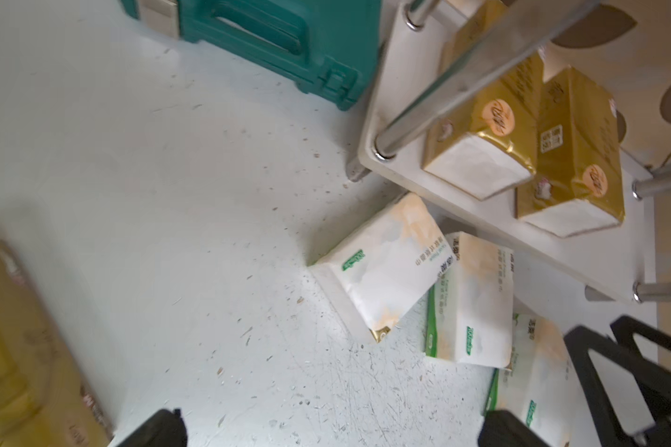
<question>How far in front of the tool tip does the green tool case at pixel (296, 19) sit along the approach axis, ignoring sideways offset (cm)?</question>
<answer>Around 30.4 cm</answer>
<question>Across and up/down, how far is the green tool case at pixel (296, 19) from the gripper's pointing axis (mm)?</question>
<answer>Left: 37 mm, up: 136 mm</answer>
